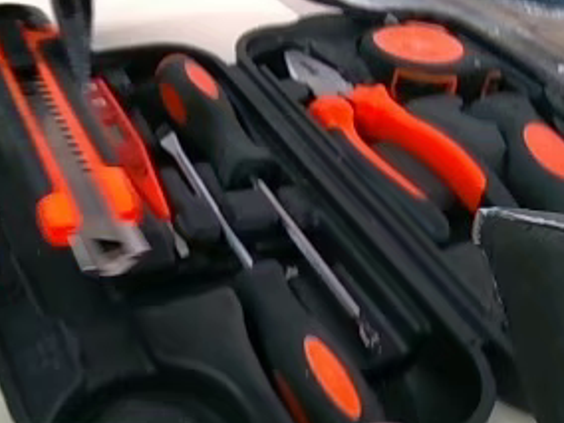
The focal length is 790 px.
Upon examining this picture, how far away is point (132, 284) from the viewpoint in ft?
0.914

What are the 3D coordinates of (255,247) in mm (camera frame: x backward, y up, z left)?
(-304, -14, 11)

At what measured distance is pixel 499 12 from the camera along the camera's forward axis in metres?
0.509

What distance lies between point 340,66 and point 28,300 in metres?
0.213

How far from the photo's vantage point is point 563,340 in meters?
0.085

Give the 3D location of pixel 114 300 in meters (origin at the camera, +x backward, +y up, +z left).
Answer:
(-0.273, -0.032, 0.059)

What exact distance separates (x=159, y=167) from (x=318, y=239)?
74 millimetres

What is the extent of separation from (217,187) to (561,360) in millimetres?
244

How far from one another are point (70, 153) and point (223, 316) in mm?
76

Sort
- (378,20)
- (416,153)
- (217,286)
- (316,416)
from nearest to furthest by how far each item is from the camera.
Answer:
(316,416), (217,286), (416,153), (378,20)

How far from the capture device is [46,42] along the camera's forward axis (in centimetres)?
30.2

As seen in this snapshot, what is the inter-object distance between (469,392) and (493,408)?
17 mm

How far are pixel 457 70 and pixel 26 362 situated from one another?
25.8 cm

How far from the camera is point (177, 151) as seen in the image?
0.337m

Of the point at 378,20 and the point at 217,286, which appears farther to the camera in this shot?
the point at 378,20

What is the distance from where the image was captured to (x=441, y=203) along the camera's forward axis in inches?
13.06

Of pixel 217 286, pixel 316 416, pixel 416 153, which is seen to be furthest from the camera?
pixel 416 153

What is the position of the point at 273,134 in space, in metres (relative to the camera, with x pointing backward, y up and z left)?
(-0.347, 0.034, 0.004)

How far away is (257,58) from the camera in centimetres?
40.8

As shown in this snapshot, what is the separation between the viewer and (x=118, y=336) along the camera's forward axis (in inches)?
10.23

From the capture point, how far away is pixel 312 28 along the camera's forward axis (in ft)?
1.402

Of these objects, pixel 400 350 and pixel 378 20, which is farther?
pixel 378 20

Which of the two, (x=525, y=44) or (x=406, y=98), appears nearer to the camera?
(x=406, y=98)
